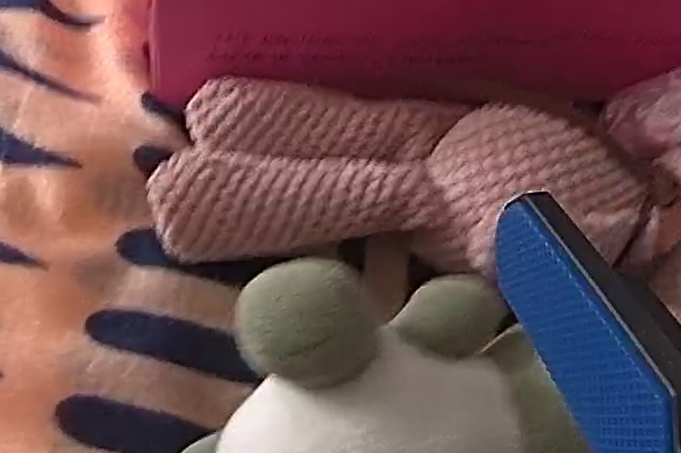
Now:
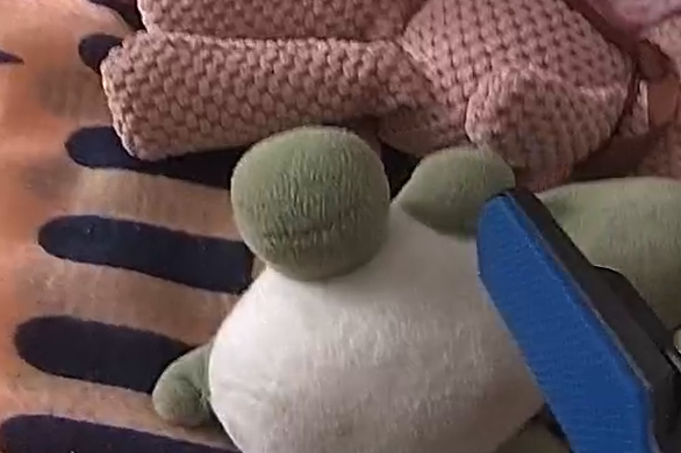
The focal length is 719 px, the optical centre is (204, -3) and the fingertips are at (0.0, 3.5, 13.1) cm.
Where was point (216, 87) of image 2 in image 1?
[249, 204]
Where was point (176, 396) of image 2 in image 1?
out of view
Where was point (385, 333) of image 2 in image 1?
[357, 442]
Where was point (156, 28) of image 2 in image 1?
[202, 144]
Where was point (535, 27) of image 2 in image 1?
[550, 156]
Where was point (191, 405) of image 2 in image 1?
out of view
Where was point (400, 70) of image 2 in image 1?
[420, 193]
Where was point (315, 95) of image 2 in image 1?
[339, 215]
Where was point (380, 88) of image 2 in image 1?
[401, 210]
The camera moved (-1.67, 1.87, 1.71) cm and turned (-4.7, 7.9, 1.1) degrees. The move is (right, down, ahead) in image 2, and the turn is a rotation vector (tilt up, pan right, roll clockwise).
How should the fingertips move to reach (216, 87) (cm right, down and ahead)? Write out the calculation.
Match in image 1: (249, 204)
Lens distortion: small
With the camera's turn undone = (249, 204) rotated by (4.7, -7.9, -1.1) degrees = (153, 142)
Disparity in x = 153 - 216 = -63 px
Pixels from centre = 153 - 204 = -51 px
Depth = (focal length * move right - pixels from centre * move ahead) / disparity = (719 * (-1.67) - (-51) * 1.71) / (-63) = (-1200.73 - (-87.21)) / (-63) = -1113.52 / (-63) = 17.7 cm
Right of the camera = (x - centre x) * depth / focal length = (216 - 204) * 17.7 / 719 = 0.3 cm
Down from the camera = (y - centre y) * depth / focal length = (87 - (-3)) * 17.7 / 719 = 2.2 cm
Offset = (right, down, depth) - fingertips = (0.3, 2.2, 17.7) - (0.0, 3.5, 13.1) = (0.3, -1.3, 4.6) cm
Between the fingers? no
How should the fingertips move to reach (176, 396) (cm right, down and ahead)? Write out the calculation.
Match in image 1: out of view, so can't triangulate
Depth ~ 13.8 cm
Right of the camera ~ -0.6 cm
Down from the camera ~ 8.6 cm
Offset = (right, down, depth) - fingertips = (-0.6, 8.6, 13.8) - (0.0, 3.5, 13.1) = (-0.6, 5.1, 0.7) cm
Between the fingers? no
